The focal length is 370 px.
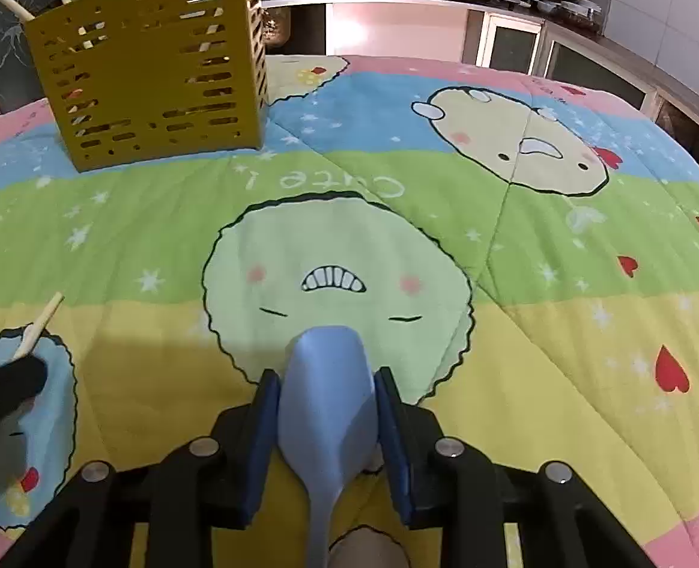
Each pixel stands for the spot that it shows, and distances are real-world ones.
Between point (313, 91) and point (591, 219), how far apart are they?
231 mm

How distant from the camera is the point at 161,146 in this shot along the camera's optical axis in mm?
218

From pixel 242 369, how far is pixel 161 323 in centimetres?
4.2

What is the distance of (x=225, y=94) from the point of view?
199 mm

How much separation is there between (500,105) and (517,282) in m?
0.194

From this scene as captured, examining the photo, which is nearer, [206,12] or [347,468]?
[347,468]

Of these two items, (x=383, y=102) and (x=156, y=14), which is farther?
(x=383, y=102)

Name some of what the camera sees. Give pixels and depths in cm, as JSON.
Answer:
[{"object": "kitchen counter", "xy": [413, 0], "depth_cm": 86.4}, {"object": "blue spoon", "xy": [326, 398], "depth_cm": 10.7}]

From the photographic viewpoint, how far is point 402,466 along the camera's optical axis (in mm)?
75

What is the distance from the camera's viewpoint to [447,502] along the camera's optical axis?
0.213ft

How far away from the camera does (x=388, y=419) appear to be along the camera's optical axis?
0.316 feet

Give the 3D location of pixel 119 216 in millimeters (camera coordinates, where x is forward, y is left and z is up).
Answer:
(180, 131, 39)

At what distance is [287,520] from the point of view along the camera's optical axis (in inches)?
3.83

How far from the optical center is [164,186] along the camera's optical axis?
198 mm

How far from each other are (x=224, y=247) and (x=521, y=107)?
27.3 cm

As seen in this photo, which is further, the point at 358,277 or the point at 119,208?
the point at 119,208

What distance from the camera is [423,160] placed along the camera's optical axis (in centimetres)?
21.4

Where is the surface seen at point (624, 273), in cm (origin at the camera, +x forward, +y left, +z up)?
(16.0, -14.9, 0.5)
